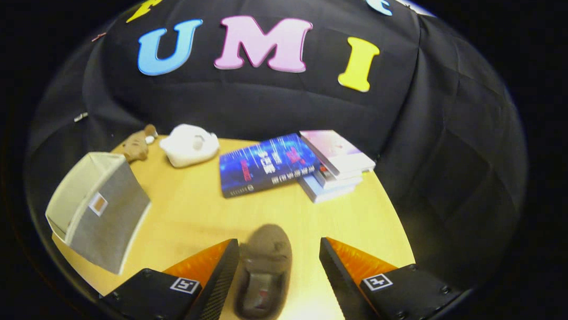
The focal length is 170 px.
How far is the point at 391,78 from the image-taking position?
0.624 metres

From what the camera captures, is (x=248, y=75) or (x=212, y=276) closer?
(x=212, y=276)

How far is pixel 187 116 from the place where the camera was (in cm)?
67.8

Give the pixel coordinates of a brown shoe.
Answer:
(263, 274)

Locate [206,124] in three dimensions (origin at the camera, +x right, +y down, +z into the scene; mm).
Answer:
(-348, -192, 714)

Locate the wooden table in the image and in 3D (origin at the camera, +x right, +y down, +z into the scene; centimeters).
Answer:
[185,214], at (-24.0, 14.8, 35.2)

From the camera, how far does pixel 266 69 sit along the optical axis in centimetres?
59.4

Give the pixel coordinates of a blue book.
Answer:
(267, 163)

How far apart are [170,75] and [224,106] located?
32.4cm

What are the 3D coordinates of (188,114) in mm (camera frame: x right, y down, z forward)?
(-427, -247, 673)

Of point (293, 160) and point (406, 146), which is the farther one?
point (406, 146)

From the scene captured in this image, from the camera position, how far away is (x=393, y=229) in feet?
1.208

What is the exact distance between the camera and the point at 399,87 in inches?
25.60

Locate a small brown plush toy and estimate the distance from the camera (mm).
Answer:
(137, 145), 492 mm

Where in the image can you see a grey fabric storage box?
(99, 210)

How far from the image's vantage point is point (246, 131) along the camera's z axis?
757mm

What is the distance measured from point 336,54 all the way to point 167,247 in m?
0.902

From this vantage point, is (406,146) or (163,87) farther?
(406,146)

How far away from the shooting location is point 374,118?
0.761 metres

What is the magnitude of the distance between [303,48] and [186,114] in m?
0.591

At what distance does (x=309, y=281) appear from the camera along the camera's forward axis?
247 mm

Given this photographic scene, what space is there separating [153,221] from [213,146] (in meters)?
0.322
